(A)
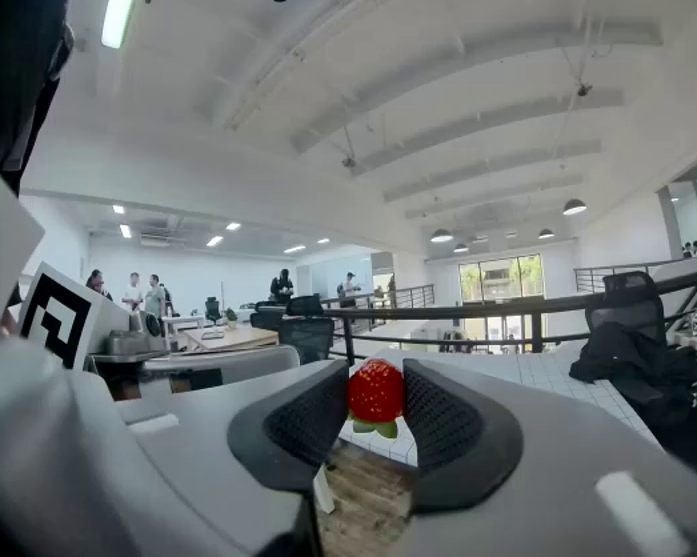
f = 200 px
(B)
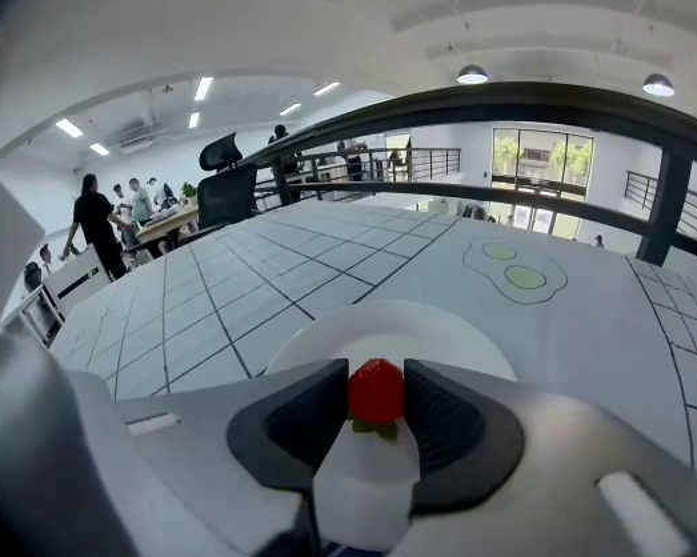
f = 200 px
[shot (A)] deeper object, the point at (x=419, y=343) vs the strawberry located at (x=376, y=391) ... the point at (x=419, y=343)
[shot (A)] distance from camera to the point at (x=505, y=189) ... 402cm
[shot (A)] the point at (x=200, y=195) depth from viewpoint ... 213cm
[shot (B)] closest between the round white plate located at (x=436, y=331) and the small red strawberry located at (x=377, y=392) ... the small red strawberry
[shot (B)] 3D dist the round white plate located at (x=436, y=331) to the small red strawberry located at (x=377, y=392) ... 6cm
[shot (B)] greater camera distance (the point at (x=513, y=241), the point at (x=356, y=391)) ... the point at (x=513, y=241)
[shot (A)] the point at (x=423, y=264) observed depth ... 658cm
